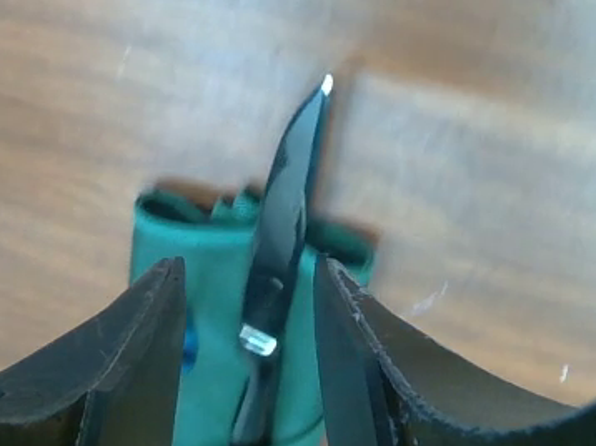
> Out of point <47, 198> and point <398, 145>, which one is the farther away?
point <47, 198>
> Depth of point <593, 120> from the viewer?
approximately 0.196 m
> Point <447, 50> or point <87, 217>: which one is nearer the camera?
point <447, 50>
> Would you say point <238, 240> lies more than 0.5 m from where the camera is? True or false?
false
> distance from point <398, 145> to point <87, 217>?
approximately 0.130 m
